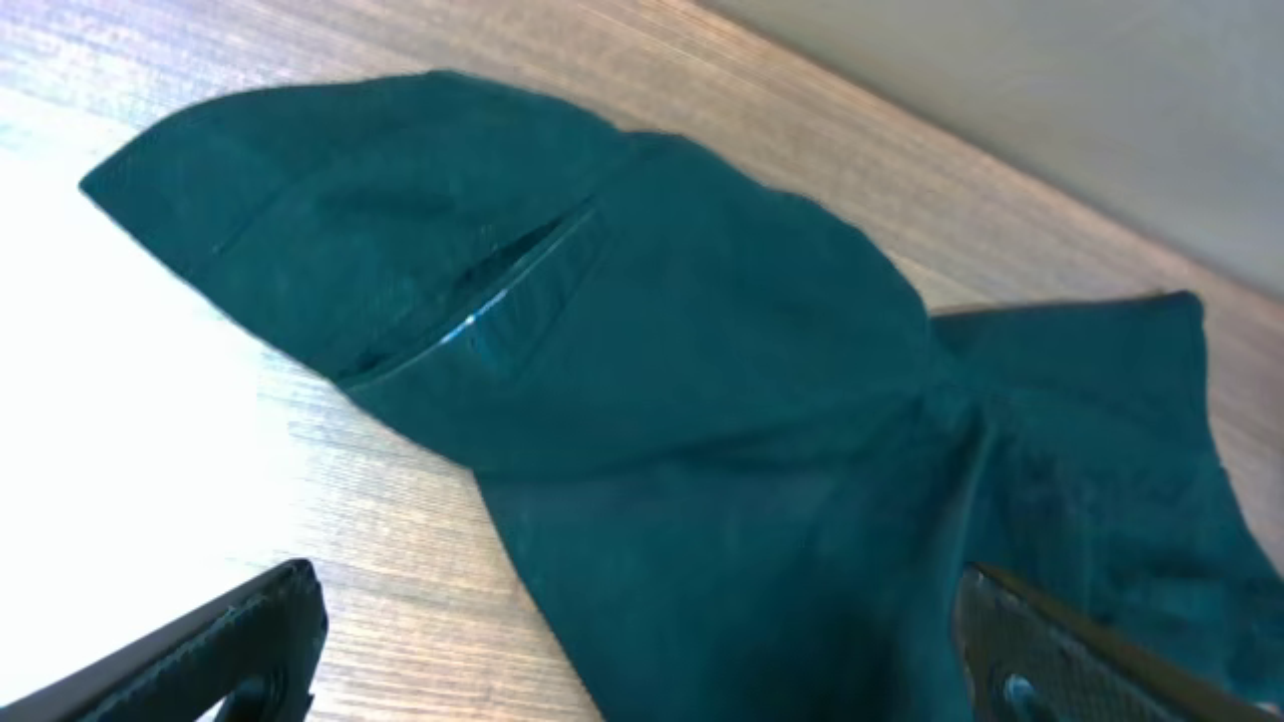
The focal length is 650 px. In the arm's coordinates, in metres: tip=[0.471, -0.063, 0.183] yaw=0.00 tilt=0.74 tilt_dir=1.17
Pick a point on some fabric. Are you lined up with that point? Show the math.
Fabric: pixel (755, 444)
Spot straight below the gripper: (487, 533)
Offset right in the picture: about 0.097 m
Offset up in the picture: about 0.037 m
Picture right, in the arm's axes = (cos(yaw), sin(yaw)) = (cos(0.00), sin(0.00)) = (1.000, 0.000)
Picture up, in the arm's axes = (-sin(yaw), cos(yaw)) = (0.000, 1.000)
Move = offset right * picture right + offset up * picture up = 0.097 * (1.000, 0.000) + 0.037 * (0.000, 1.000) = (0.097, 0.037) m
New position = tip + move = (0.471, -0.063) + (0.097, 0.037) = (0.568, -0.026) m
Distance to move = sqrt(0.097^2 + 0.037^2) = 0.104 m
Lined up (within 0.02 m)? 0.104 >= 0.02, so no
